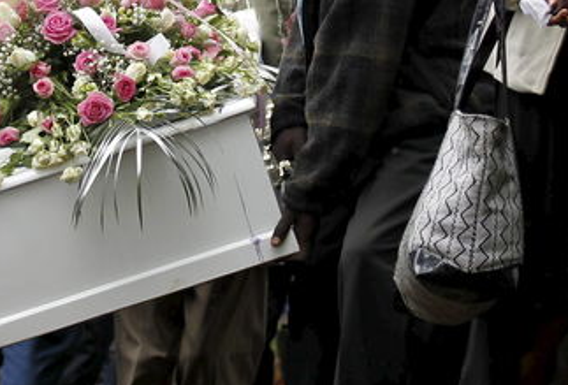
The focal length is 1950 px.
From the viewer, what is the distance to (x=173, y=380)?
6933 millimetres

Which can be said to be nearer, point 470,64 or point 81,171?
point 470,64

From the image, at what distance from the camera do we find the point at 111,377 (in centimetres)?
948

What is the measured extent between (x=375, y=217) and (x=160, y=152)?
2.37ft

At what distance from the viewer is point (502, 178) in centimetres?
472

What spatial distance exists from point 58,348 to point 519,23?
8.78 ft

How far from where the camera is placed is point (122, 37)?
20.6ft

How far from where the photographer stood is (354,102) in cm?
569

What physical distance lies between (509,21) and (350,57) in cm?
81

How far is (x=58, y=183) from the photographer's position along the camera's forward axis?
5941 mm

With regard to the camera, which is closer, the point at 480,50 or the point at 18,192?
the point at 480,50

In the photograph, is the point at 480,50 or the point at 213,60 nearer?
the point at 480,50

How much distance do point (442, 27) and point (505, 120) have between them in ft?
3.81

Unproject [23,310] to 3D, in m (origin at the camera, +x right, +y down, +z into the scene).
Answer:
(-0.78, 0.35, 5.84)

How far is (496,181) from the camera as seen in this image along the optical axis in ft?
15.5

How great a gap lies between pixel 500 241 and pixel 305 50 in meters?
1.60

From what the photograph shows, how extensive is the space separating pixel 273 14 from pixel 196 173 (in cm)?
137

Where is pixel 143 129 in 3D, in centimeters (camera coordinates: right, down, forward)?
(-43, -19, 595)

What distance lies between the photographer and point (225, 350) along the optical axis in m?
6.82

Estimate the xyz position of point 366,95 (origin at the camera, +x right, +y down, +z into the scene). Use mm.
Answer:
(240, -281, 5690)

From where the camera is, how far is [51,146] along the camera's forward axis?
5.91 metres
